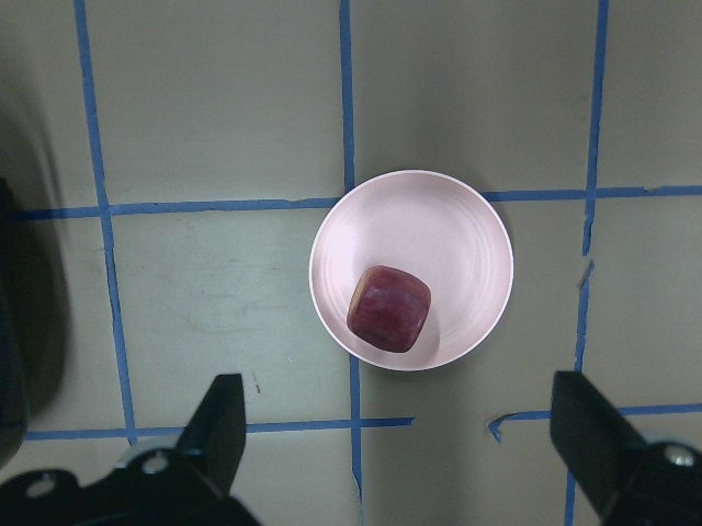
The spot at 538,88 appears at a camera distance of 48.8 centimeters.
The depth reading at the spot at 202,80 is 47.6 centimeters.
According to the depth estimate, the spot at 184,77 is 47.5 centimeters from the camera.
